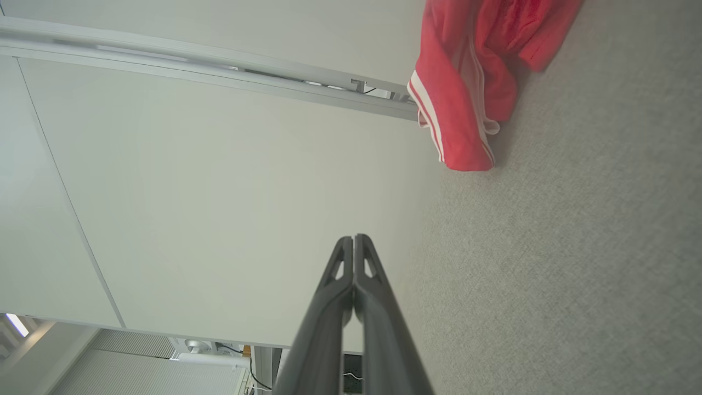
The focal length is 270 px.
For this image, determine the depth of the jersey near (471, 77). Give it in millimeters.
Roughly 201 mm from the viewpoint.

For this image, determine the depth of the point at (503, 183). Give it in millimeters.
Roughly 218 mm from the viewpoint.

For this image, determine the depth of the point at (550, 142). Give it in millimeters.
Roughly 173 mm from the viewpoint.

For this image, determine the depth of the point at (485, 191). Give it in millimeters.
Roughly 245 mm from the viewpoint.

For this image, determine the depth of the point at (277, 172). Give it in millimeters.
Roughly 713 mm from the viewpoint.

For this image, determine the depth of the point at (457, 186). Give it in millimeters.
Roughly 312 mm from the viewpoint.

